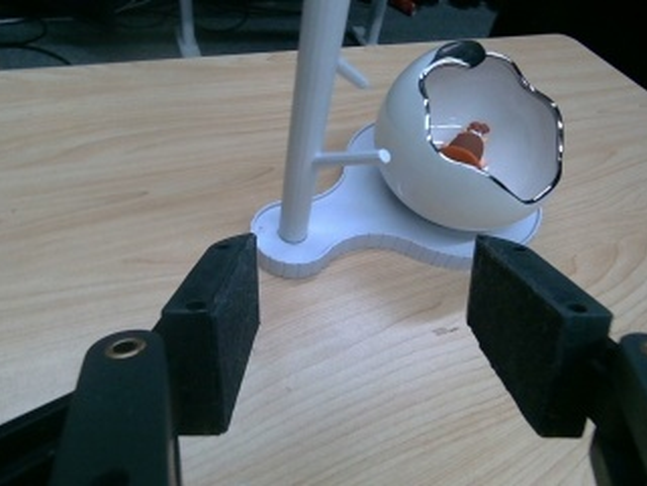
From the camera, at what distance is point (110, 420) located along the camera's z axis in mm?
53

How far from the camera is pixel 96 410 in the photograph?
54 millimetres

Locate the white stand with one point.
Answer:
[371,215]

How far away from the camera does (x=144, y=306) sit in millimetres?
316

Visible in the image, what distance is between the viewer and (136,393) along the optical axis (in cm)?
5.7

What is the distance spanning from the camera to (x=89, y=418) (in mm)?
53

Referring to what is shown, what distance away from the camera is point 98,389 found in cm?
5.8
